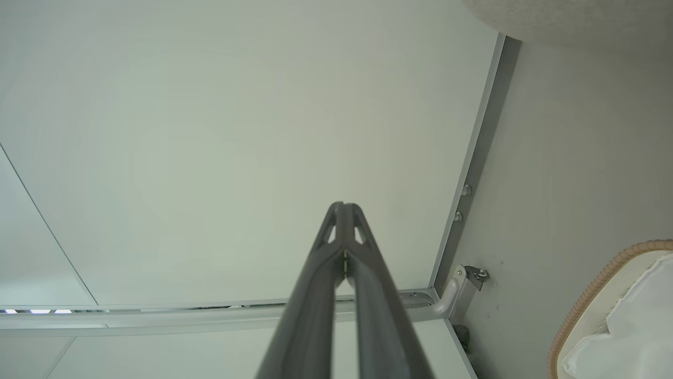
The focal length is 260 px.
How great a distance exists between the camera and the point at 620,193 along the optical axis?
39.2 cm

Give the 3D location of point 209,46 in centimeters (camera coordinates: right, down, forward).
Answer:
(-26.4, -29.8, 52.5)

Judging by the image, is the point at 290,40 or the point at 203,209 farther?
the point at 203,209

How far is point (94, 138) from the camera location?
0.576 metres

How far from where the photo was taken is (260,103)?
0.590 m

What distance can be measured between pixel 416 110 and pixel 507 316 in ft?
1.877

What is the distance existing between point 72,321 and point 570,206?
51.41 inches

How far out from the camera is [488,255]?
723 millimetres

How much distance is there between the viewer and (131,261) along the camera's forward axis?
75.3 centimetres

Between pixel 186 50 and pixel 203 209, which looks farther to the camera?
pixel 203 209

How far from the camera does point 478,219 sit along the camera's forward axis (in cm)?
76.4

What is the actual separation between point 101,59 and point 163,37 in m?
0.141

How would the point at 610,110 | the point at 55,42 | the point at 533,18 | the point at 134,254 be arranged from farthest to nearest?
1. the point at 134,254
2. the point at 55,42
3. the point at 610,110
4. the point at 533,18

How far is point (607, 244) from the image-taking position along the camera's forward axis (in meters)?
0.413

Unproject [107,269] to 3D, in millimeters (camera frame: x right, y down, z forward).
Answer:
(-694, 240, 754)

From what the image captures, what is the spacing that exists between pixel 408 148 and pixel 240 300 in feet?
2.414

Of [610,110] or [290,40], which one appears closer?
[610,110]

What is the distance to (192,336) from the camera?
72.6 cm

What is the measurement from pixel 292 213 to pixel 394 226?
0.310 m

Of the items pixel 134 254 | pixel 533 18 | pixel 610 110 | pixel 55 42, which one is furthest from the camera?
pixel 134 254

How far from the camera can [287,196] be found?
70.6cm

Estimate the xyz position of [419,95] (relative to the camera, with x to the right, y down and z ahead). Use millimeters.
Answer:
(196, -224, 608)

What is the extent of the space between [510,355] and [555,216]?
389 mm
